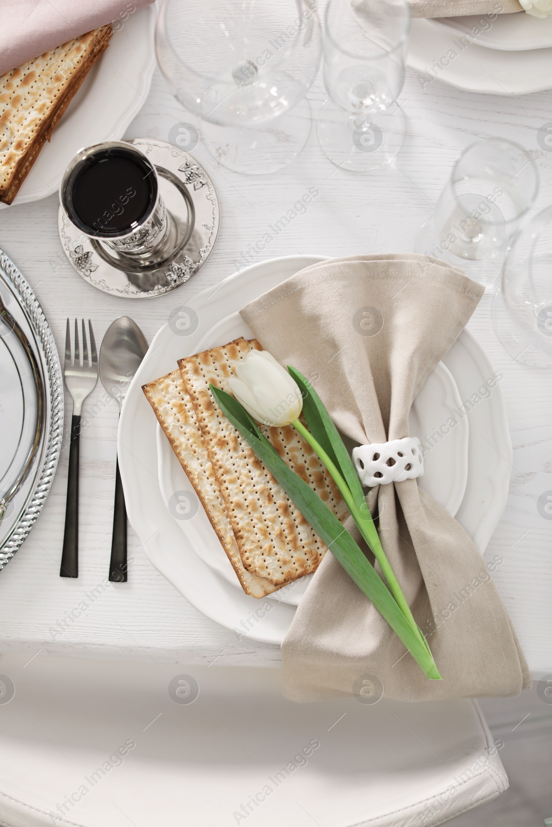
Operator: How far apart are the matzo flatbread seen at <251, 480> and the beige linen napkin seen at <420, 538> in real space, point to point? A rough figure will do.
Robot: 124 millimetres
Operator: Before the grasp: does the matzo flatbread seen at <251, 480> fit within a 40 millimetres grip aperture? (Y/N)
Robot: N
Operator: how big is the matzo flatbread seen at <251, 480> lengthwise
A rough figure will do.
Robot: 175 millimetres
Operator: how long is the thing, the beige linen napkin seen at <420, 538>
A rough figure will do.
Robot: 313 millimetres
